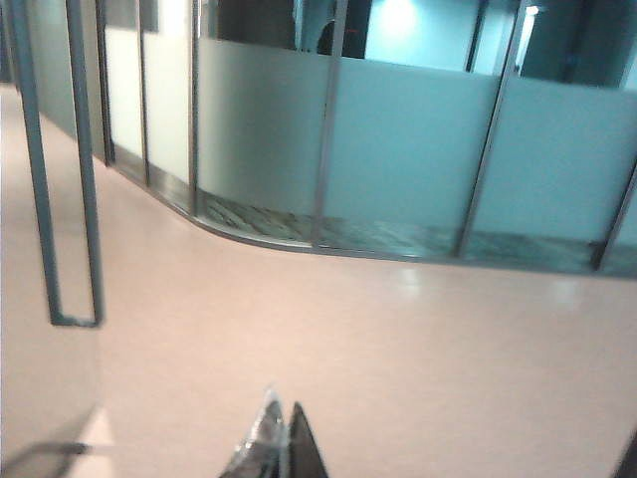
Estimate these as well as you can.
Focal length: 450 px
Need to know the nearer one: point (x=408, y=202) or the pinkish floor located at (x=398, y=349).
The pinkish floor located at (x=398, y=349).
The pinkish floor located at (x=398, y=349) from point (x=470, y=316), distance?
About 0.53 m.
How far from the camera would you say point (x=460, y=67) is?
About 2.35 m.
Can you measure point (x=408, y=202) to point (x=326, y=287)?
About 0.75 m.
